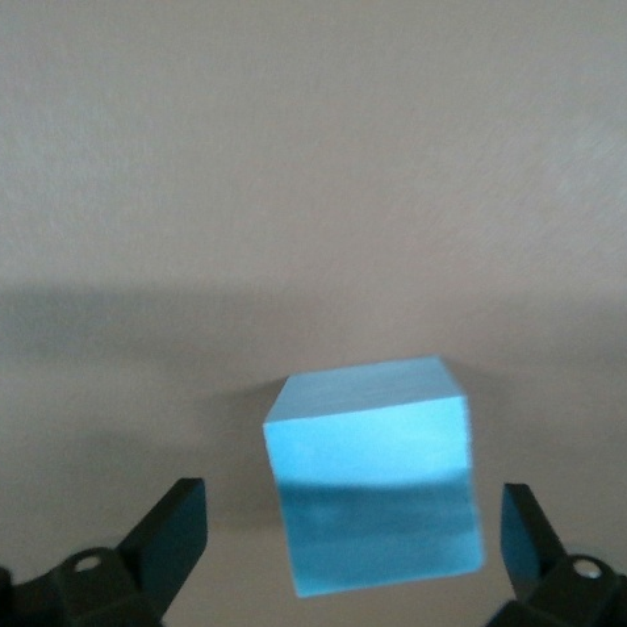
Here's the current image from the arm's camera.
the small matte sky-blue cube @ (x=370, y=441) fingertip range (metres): 0.034
